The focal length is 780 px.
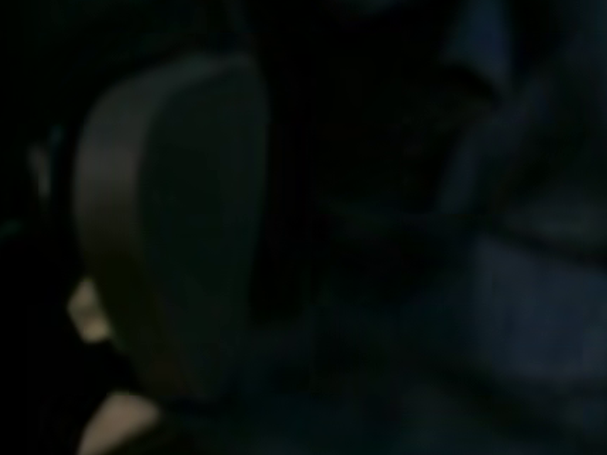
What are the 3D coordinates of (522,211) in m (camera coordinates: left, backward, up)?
(-0.048, -0.166, 0.003)

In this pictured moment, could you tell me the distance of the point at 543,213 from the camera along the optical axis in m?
0.165

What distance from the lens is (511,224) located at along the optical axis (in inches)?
6.61

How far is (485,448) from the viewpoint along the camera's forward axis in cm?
18.8

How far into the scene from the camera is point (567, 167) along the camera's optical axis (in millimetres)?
159

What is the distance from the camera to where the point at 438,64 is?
0.166m

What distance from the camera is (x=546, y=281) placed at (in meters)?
0.168

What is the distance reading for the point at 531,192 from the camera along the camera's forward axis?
0.540 ft

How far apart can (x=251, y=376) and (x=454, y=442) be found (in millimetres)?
53

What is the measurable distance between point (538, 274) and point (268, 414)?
7.8 cm

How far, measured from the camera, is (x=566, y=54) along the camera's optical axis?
0.154 metres

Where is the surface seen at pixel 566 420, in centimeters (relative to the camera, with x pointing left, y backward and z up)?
(-6.3, -18.0, -4.7)

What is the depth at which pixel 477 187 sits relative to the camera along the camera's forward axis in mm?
168

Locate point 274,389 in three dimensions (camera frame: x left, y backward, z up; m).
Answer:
(0.006, -0.202, -0.040)

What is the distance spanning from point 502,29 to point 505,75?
1.0 centimetres
